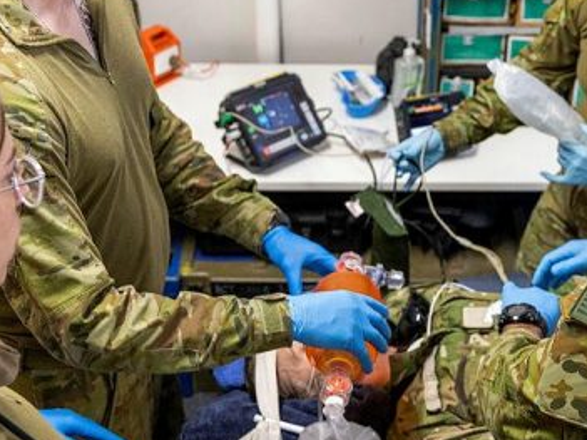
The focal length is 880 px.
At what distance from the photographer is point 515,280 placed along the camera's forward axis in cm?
245

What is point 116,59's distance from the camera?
162cm

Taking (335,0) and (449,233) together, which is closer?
(449,233)

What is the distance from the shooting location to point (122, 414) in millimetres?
1697

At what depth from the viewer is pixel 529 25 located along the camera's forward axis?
2.73 metres

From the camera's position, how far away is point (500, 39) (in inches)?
109

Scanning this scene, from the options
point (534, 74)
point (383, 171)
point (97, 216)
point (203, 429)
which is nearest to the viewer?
point (97, 216)

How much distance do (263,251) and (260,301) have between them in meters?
0.45

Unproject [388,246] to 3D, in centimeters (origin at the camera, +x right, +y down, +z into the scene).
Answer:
(23, 6, 207)

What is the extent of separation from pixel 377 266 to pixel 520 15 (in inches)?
45.3

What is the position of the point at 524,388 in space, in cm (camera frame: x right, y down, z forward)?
(33, 24, 122)

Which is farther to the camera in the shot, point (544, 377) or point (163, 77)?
point (163, 77)

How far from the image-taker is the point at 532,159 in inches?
105

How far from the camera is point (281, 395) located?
6.14ft

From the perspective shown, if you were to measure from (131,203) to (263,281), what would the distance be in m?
1.16

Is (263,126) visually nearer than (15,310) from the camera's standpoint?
No

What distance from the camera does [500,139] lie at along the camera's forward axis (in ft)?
9.13

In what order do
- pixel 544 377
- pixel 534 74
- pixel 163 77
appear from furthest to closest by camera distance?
1. pixel 163 77
2. pixel 534 74
3. pixel 544 377

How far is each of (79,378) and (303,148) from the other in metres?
1.31

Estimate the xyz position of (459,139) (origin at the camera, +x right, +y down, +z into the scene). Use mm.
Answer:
(433, -209, 2263)

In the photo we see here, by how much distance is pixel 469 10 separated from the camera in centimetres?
273

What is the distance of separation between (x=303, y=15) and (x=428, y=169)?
3.49 feet

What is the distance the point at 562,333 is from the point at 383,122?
1794 millimetres
